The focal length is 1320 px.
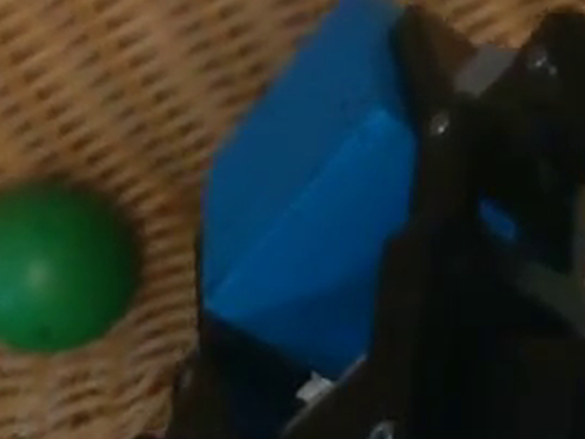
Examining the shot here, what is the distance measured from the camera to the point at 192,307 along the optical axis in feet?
1.089

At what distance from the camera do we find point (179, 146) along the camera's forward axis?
336 millimetres

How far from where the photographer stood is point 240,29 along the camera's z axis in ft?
1.049

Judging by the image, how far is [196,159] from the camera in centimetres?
33.8

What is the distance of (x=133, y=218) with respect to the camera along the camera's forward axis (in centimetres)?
34.4

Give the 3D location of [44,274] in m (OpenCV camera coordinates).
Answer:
(-0.059, 0.013, 0.312)

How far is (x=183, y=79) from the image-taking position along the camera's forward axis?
0.327 metres

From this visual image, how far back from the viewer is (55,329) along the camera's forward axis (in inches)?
12.46

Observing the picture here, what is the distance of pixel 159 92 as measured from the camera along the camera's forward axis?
1.081 ft

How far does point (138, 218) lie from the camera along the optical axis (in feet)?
1.133
